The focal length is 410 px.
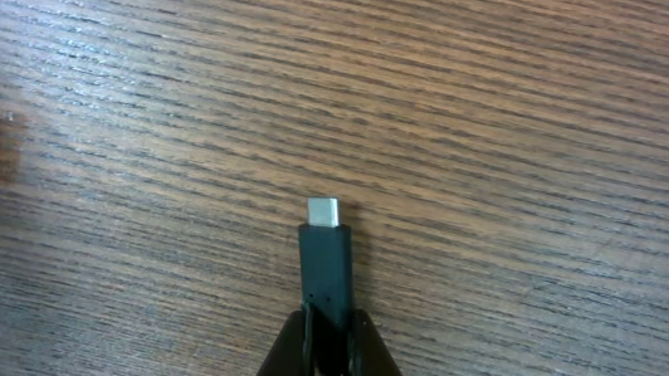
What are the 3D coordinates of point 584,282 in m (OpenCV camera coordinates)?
(0.061, 0.023, 0.099)

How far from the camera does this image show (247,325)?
100 mm

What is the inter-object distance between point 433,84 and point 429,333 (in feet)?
0.197

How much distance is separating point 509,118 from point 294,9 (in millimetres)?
57

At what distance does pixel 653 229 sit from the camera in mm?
98

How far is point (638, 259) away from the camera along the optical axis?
0.324 ft

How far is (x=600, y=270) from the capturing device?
0.099 m

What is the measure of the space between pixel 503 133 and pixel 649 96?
0.036 metres

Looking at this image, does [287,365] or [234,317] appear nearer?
[287,365]

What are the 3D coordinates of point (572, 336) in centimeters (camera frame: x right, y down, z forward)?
(5.8, 3.6, 10.0)

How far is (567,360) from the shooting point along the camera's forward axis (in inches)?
3.97

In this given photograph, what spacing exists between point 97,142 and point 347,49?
0.064 m

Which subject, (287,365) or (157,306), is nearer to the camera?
(287,365)

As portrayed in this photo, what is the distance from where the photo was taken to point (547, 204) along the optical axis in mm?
98

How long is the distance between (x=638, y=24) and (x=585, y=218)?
0.154 feet

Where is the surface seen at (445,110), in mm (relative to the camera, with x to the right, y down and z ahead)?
(26, -18, 96)

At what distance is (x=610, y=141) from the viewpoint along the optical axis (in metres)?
0.097

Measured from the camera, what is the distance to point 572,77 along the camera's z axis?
0.314 feet

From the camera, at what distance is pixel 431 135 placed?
0.096 m

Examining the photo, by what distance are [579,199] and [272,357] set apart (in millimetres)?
79
